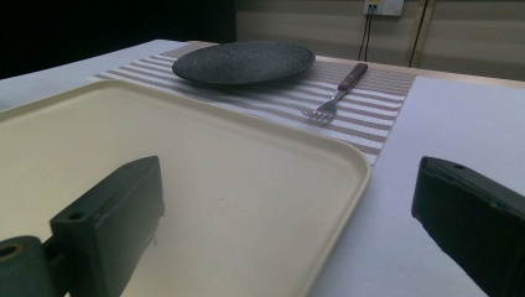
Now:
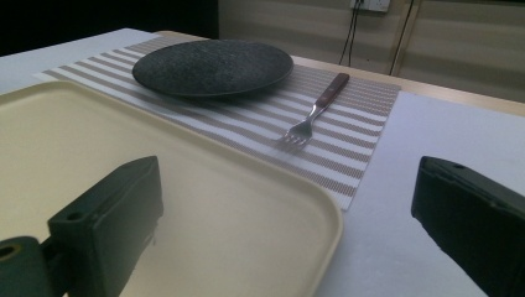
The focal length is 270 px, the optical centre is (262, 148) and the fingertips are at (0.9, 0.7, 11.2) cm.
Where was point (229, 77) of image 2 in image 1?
[257, 71]
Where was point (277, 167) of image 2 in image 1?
[309, 133]
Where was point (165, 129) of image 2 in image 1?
[207, 111]
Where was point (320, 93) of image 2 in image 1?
[341, 80]
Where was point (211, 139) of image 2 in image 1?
[248, 115]
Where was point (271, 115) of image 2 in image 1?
[298, 99]
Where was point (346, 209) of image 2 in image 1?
[372, 164]
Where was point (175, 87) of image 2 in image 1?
[210, 79]
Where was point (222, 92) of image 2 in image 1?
[252, 80]
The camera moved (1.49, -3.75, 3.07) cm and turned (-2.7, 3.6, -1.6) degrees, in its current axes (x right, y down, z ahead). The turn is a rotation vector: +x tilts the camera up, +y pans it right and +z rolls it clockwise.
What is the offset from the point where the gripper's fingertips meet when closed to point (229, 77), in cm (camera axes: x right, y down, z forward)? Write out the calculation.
In image 1: (257, 71)
Lens distortion: small
Without the rotation = (257, 71) rotated by (2.7, -3.6, 1.6) degrees = (242, 56)
Shift in y = 56 − 77 = -21 px
Pixels from centre = 56 − 148 = -92 px
Depth = (focal length × move down − pixels from centre × move ahead) / shift = (270 × (-3.75) − (-92) × 3.07) / (-21) = (-1012.5 − (-282.44)) / (-21) = -730.06 / (-21) = 34.8 cm
Right of the camera = (x − centre x) × depth / focal length = (229 − 262) × 34.8 / 270 = -4.3 cm
Down from the camera = (y − centre y) × depth / focal length = (77 − 148) × 34.8 / 270 = -9.2 cm
Offset = (right, down, depth) − fingertips = (-4.3, -9.2, 34.8) − (0.9, 0.7, 11.2) = (-5.2, -9.9, 23.6) cm
If I closed now, would that point be between the fingertips? no
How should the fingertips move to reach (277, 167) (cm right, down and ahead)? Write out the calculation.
In image 1: (309, 133)
Lens distortion: small
Without the rotation = (309, 133) rotated by (2.7, -3.6, 1.6) degrees = (292, 121)
Shift in y = 121 − 167 = -46 px
Pixels from centre = 121 − 148 = -27 px
Depth = (focal length × move down − pixels from centre × move ahead) / shift = (270 × (-3.75) − (-27) × 3.07) / (-46) = (-1012.5 − (-82.89)) / (-46) = -929.61 / (-46) = 20.2 cm
Right of the camera = (x − centre x) × depth / focal length = (277 − 262) × 20.2 / 270 = 1.1 cm
Down from the camera = (y − centre y) × depth / focal length = (167 − 148) × 20.2 / 270 = 1.4 cm
Offset = (right, down, depth) − fingertips = (1.1, 1.4, 20.2) − (0.9, 0.7, 11.2) = (0.2, 0.7, 9.0) cm
If I closed now, would that point be between the fingertips? no
